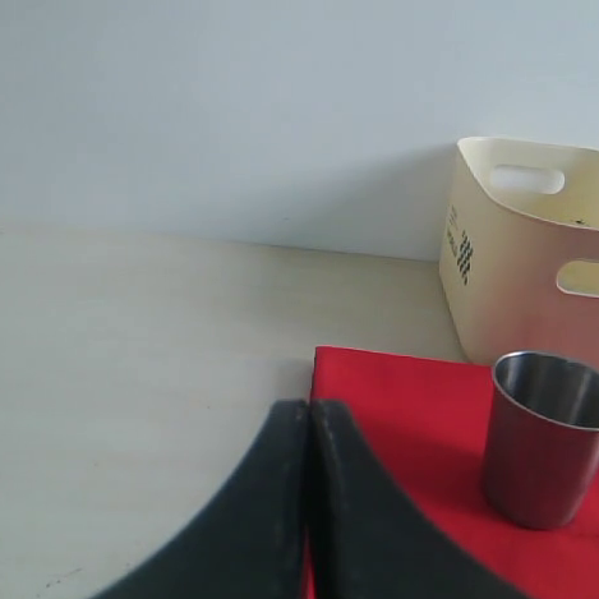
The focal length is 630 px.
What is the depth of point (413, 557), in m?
0.069
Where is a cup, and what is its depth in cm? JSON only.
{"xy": [551, 436], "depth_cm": 32.9}
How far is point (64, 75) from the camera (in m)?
0.632
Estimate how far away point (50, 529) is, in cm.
34.5
